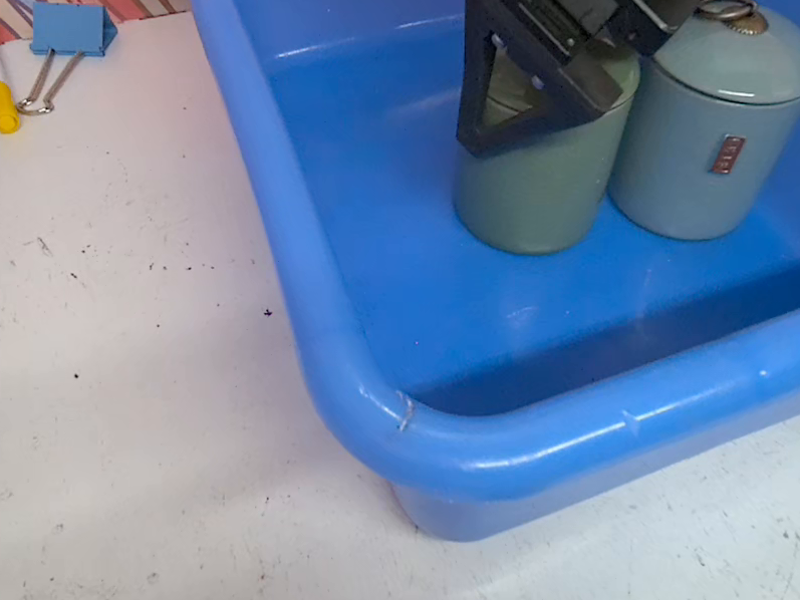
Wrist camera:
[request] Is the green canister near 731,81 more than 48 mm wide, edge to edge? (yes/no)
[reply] Yes
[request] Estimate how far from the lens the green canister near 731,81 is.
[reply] About 29.8 cm
